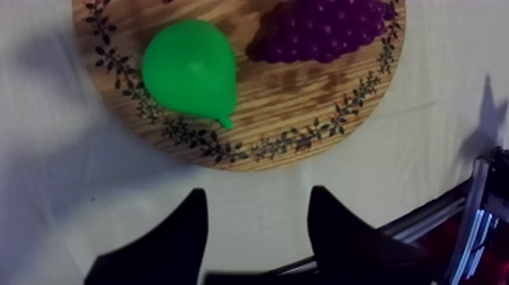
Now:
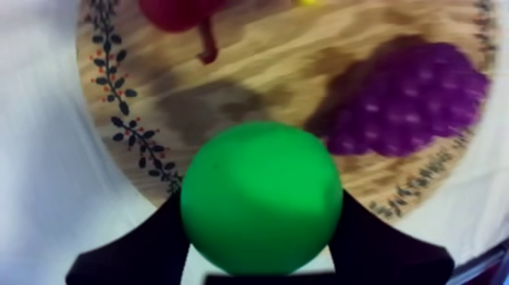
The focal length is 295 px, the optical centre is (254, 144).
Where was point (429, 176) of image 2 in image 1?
[364, 97]
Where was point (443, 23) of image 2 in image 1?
out of view
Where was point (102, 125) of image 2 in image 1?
[88, 53]
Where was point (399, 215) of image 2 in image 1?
[341, 133]
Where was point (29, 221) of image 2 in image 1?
[10, 161]
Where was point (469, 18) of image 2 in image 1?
out of view
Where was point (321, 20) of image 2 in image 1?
out of view
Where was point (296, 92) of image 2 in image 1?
[237, 24]
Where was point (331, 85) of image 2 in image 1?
[262, 19]
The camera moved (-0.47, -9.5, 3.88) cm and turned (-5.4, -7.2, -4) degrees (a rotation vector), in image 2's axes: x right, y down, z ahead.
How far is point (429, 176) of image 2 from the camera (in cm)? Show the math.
In image 1: (364, 97)
Lens distortion: too large to triangulate
Depth ≈ 22.4 cm
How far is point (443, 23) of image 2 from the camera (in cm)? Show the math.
In image 1: out of view, so can't triangulate
Depth ≈ 18.0 cm
